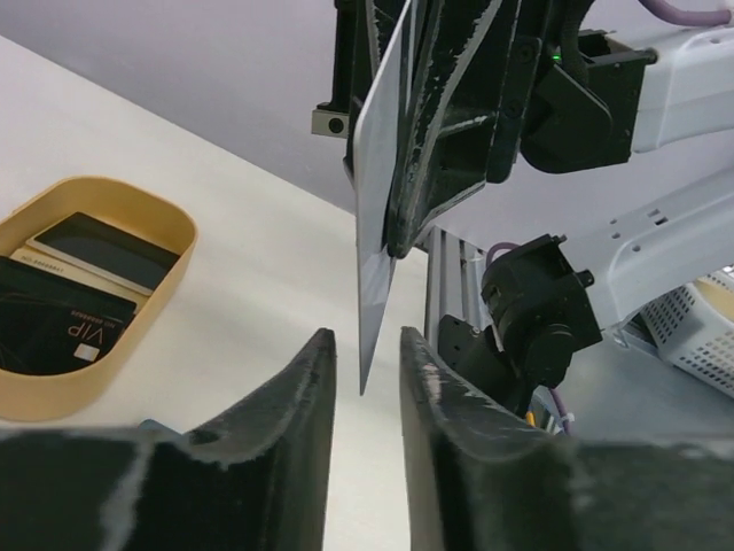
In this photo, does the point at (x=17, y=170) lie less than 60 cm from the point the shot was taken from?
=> Yes.
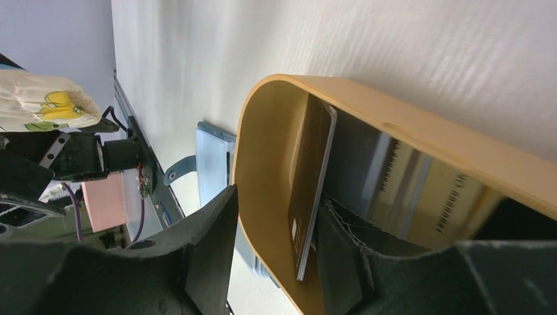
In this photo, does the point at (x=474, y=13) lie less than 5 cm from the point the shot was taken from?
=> No.
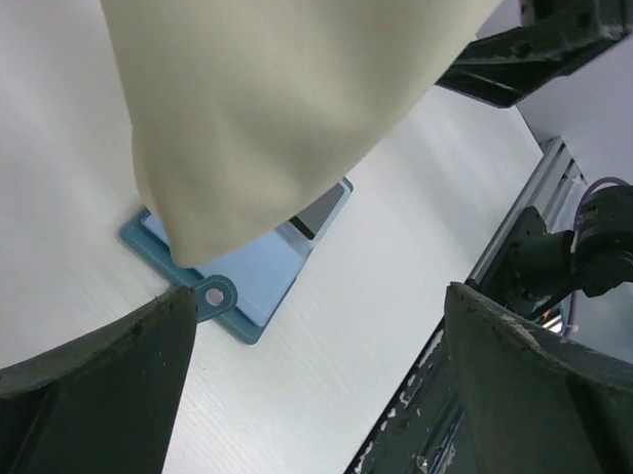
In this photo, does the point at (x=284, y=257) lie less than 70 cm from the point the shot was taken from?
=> Yes.
